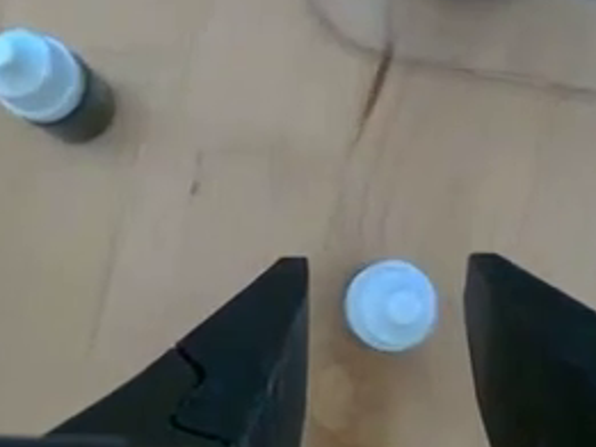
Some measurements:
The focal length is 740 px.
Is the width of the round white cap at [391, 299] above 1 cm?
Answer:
yep
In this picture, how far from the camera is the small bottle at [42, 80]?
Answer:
14.9 cm
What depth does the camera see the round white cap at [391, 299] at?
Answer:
16.5 cm
